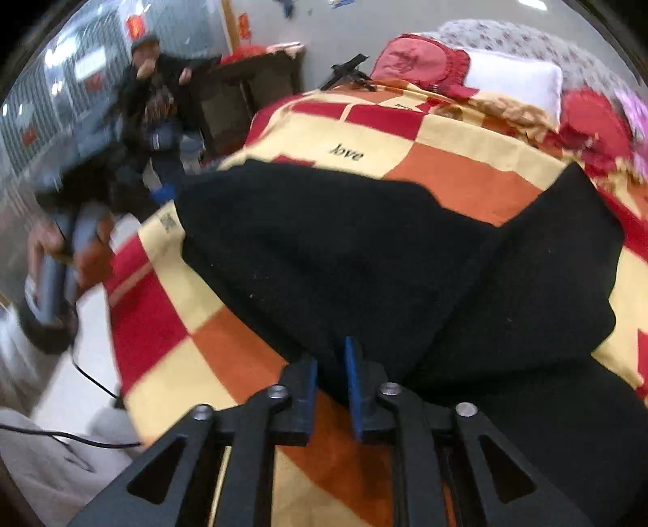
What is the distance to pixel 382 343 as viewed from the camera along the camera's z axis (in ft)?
0.398

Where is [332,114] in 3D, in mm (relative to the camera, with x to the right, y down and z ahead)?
(7, -260, 339)

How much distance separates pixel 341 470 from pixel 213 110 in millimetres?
2447

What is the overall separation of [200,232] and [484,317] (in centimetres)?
20.8

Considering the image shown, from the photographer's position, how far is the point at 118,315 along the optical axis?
176 mm

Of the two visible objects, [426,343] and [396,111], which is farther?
[396,111]

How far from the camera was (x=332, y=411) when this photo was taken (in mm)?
118

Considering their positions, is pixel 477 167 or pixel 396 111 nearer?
pixel 477 167

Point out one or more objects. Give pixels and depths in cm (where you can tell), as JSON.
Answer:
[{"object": "blanket", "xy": [453, 161], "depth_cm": 23.5}, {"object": "person", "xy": [154, 93]}, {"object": "black pants", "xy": [364, 259], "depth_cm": 14.9}]

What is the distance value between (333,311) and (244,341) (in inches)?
2.61

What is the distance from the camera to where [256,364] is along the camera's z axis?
0.145 meters

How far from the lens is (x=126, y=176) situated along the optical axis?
2.675 ft

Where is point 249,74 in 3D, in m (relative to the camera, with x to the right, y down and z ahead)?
(-0.558, -1.427, 1.254)

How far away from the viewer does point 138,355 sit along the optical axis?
15.2 centimetres

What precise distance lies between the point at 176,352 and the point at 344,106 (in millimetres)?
393

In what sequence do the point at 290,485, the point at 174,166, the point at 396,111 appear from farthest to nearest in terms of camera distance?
the point at 174,166, the point at 396,111, the point at 290,485

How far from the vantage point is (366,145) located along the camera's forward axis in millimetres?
296

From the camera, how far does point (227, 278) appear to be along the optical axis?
0.533ft
